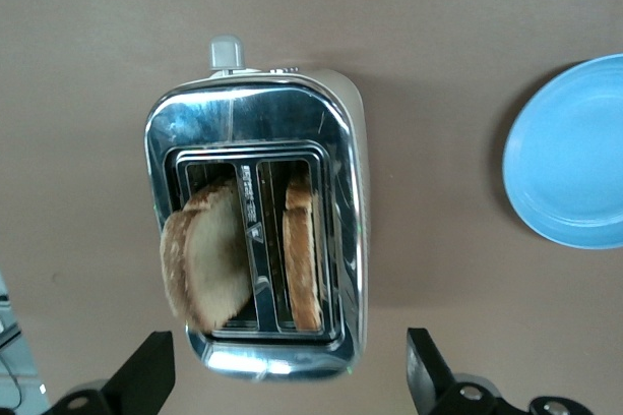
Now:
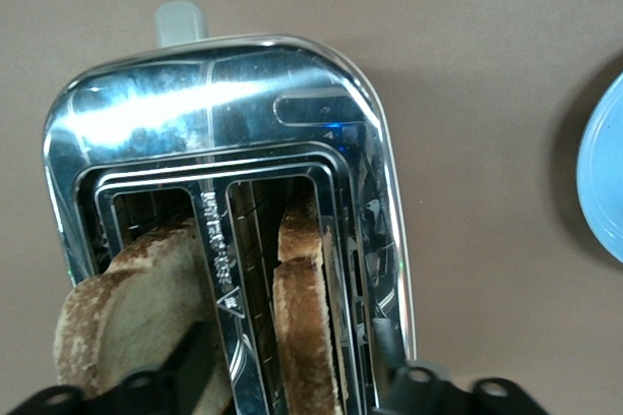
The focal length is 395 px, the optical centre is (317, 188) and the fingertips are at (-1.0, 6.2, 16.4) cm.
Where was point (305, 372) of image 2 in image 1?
[298, 266]
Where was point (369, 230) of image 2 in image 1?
[339, 194]
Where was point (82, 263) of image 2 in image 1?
[166, 203]
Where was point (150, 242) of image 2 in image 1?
[207, 194]
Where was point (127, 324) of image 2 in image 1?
[198, 239]
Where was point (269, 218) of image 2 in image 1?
[279, 183]
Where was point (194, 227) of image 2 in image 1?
[233, 186]
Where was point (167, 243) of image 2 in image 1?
[217, 195]
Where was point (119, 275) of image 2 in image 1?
[193, 211]
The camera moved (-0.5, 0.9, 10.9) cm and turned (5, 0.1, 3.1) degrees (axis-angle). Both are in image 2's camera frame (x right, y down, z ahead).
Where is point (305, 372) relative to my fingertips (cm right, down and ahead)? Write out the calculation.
Match in image 1: (298, 266)
Lens distortion: small
With the camera's turn undone = (298, 266) rotated by (-5, -0.1, -3.1) degrees = (302, 303)
Shift in y = 303 - 372 = -69 px
Pixels from centre = 303 - 188 = 115 px
Depth = (focal length · move down - pixels from centre · move ahead) / shift = (395 · 0.9 - 115 · 10.9) / (-69) = (355.5 - 1253.5) / (-69) = -898 / (-69) = 13.0 cm
Right of the camera = (x - centre x) · depth / focal length = (305 - 317) · 13.0 / 395 = -0.4 cm
Down from the camera = (y - centre y) · depth / focal length = (372 - 188) · 13.0 / 395 = 6.1 cm
From the fingertips = (right, down, depth) - fingertips = (-0.4, 6.1, 13.0) - (-1.0, 6.2, 16.4) = (0.6, -0.1, -3.4) cm
If I closed now, would that point be between the fingertips? maybe
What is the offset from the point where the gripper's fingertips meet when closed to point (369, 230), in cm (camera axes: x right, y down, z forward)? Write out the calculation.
Match in image 1: (339, 194)
Lens distortion: small
With the camera's turn undone = (339, 194) rotated by (-5, -0.1, -3.1) degrees = (340, 227)
Shift in x = 340 - 369 = -29 px
Pixels from centre = 340 - 317 = 23 px
Depth = (focal length · move right - pixels from centre · move ahead) / shift = (395 · (-0.5) - 23 · 10.9) / (-29) = (-197.5 - 250.7) / (-29) = -448.2 / (-29) = 15.5 cm
Right of the camera = (x - centre x) · depth / focal length = (369 - 317) · 15.5 / 395 = 2.0 cm
Down from the camera = (y - centre y) · depth / focal length = (230 - 188) · 15.5 / 395 = 1.6 cm
From the fingertips = (right, down, depth) - fingertips = (2.0, 1.6, 15.5) - (-1.0, 6.2, 16.4) = (3.0, -4.6, -0.9) cm
If I closed now, would that point be between the fingertips? no
